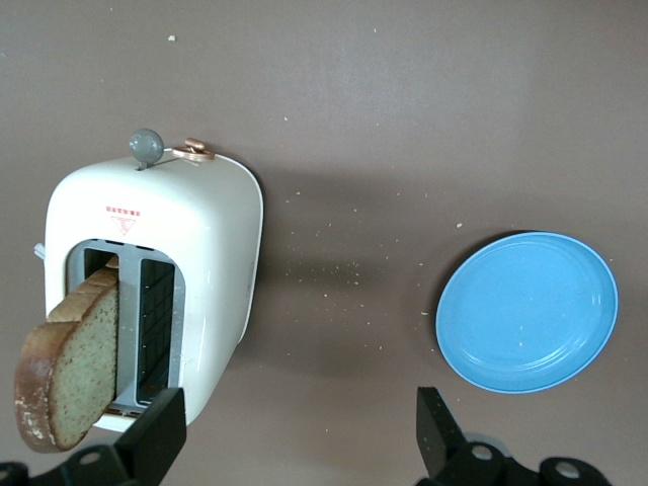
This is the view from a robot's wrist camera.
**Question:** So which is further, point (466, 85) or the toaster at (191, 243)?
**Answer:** point (466, 85)

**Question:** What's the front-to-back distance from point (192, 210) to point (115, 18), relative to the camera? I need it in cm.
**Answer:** 10.9

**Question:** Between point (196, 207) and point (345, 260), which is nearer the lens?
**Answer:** point (196, 207)

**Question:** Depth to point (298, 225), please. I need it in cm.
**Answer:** 43.4

